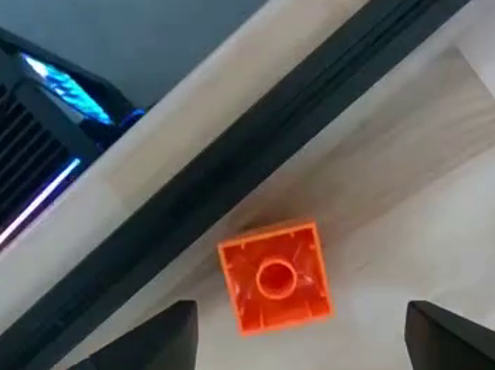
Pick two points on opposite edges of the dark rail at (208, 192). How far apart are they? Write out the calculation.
Physical size ≈ 1.9 cm
Opposite edges: (186, 167), (226, 212)
Size in pixels = √((226 - 186)² + (212 - 167)²) = 60 px
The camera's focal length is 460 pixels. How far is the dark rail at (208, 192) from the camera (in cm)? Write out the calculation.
Distance from the camera = focal length × physical size / size in pixels = 460 × 1.9 / 60 = 14.6 cm
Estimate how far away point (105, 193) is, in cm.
16.0
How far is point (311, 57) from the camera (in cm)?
14.0
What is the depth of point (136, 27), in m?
0.95
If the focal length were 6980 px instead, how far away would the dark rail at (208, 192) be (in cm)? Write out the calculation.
Distance from the camera = focal length × physical size / size in pixels = 6980 × 1.9 / 60 = 221.0 cm
